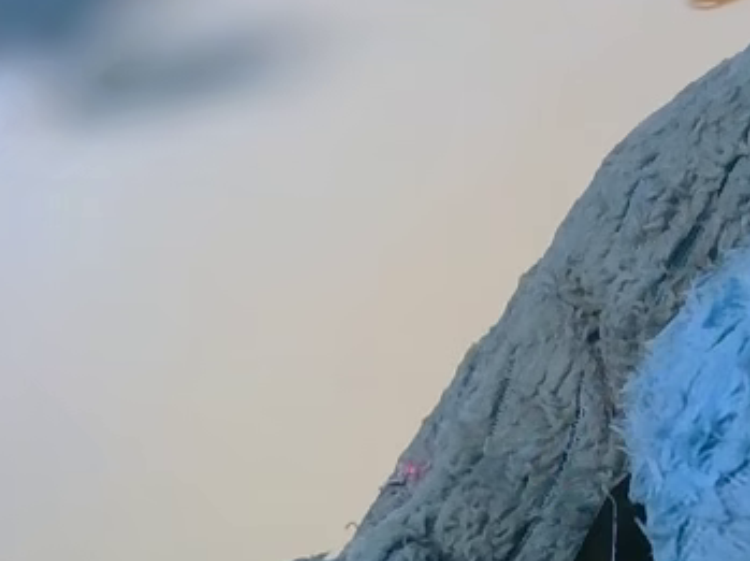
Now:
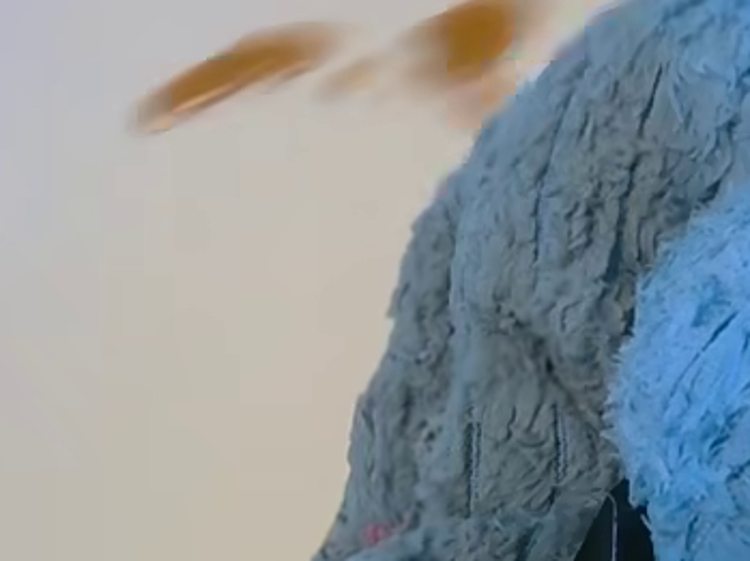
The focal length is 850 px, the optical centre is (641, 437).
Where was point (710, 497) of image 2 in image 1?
moved
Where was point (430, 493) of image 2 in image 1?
moved
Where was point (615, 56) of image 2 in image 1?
moved
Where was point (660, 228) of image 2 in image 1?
moved
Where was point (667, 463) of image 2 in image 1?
moved
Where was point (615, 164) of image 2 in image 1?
moved
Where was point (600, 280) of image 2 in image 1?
moved
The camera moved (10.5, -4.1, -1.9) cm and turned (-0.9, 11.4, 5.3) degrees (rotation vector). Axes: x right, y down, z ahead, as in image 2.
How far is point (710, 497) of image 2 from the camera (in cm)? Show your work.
Same point in image 1: it moved, so can't triangulate
Estimated depth ≈ 8.7 cm
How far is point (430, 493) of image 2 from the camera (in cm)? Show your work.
Same point in image 1: it moved, so can't triangulate
Estimated depth ≈ 11.0 cm
